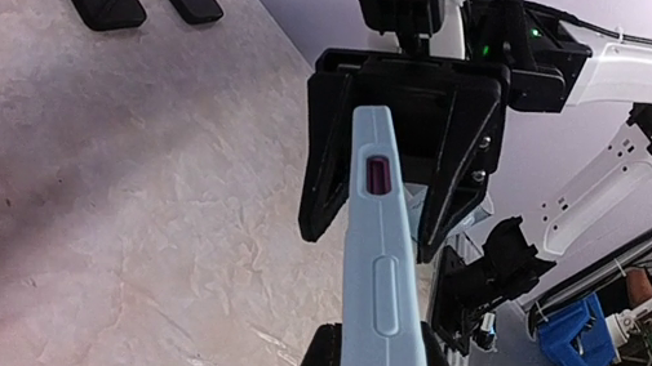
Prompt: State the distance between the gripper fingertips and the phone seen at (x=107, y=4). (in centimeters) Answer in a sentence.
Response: From the fingertips, the distance to the phone seen at (x=107, y=4) comes to 39.1cm.

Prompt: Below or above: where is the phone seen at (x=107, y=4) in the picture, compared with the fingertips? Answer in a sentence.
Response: The phone seen at (x=107, y=4) appears above the fingertips in the picture.

